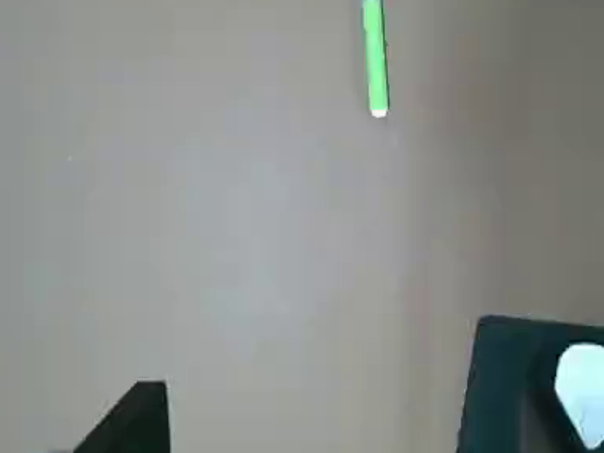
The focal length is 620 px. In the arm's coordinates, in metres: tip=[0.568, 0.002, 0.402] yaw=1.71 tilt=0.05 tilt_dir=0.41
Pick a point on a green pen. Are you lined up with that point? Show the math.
Green pen: at (372, 18)
Where the gripper would land: (373, 175)
Error right in the image ≈ 0.002 m
Error up in the image ≈ 0.134 m
Image right, in the arm's axes = (cos(yaw), sin(yaw)) = (cos(1.71), sin(1.71)) = (-0.139, 0.990)
Image up, in the arm's axes = (-sin(yaw), cos(yaw)) = (-0.990, -0.139)
Move = error right × image right + error up × image up = 0.002 × (-0.139, 0.990) + 0.134 × (-0.990, -0.139) = (-0.133, -0.017) m
New position = tip + move = (0.568, 0.002) + (-0.133, -0.017) = (0.435, -0.015) m
Length of the move = √((-0.133)² + (-0.017)²) = 0.134 m
Lined up (within 0.02 m)? 0.134 ≥ 0.02, so no
